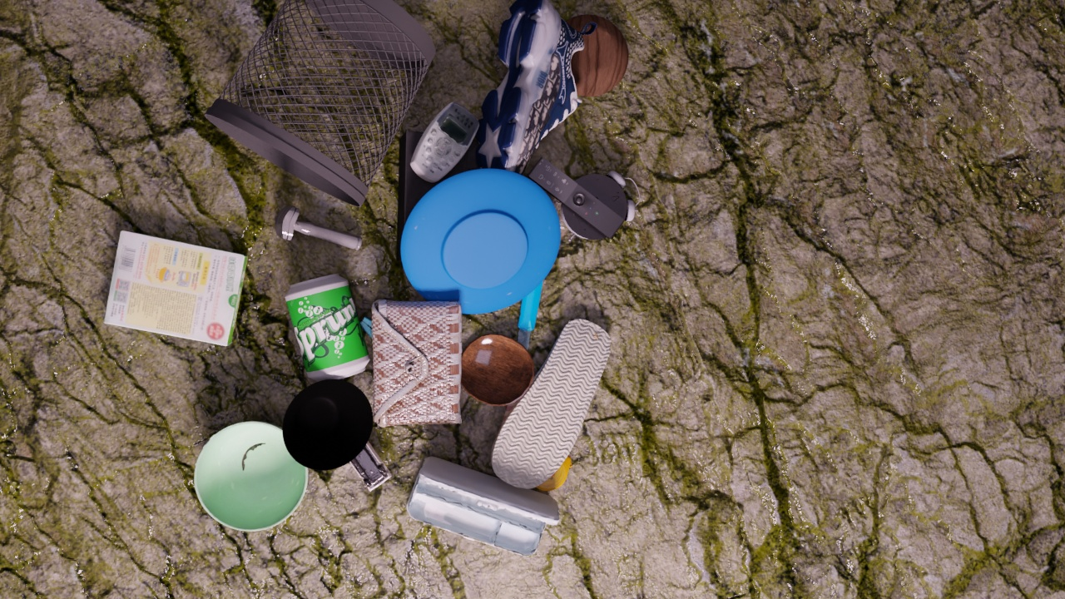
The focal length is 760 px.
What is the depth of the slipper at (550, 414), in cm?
111.6
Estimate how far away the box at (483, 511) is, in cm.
108.9
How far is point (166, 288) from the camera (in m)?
1.052
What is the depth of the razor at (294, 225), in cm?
106.9
